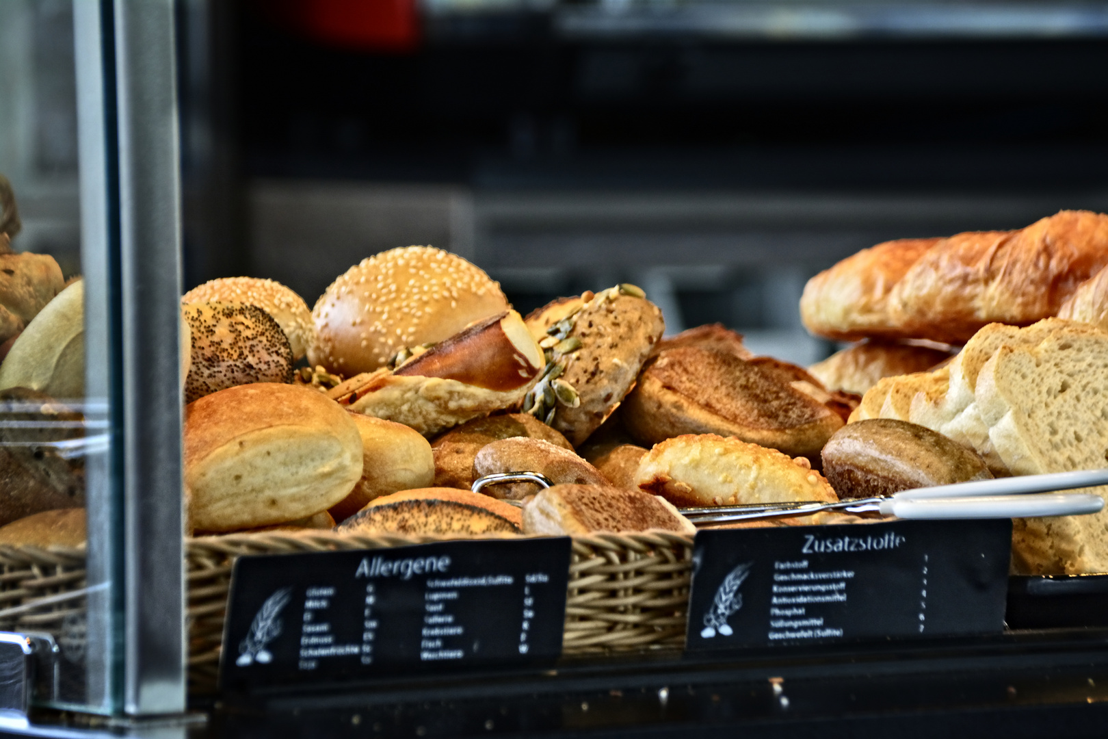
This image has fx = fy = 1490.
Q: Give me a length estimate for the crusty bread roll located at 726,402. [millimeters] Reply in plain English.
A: I'd guess 115 mm.
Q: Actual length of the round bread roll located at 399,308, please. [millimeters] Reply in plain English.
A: 113 mm or so.
